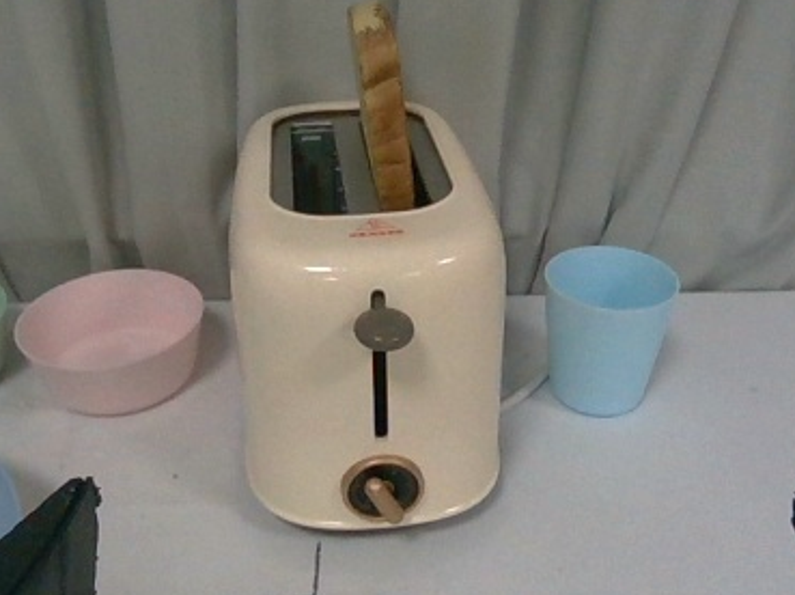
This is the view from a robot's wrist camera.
Edge to edge, the blue cup spans 65 mm.
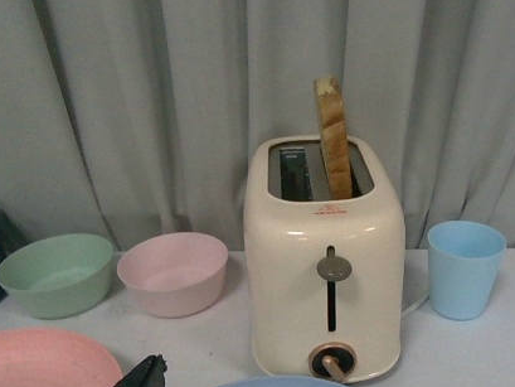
Edge to edge, the small pink bowl at (173, 274) spans 115 mm.
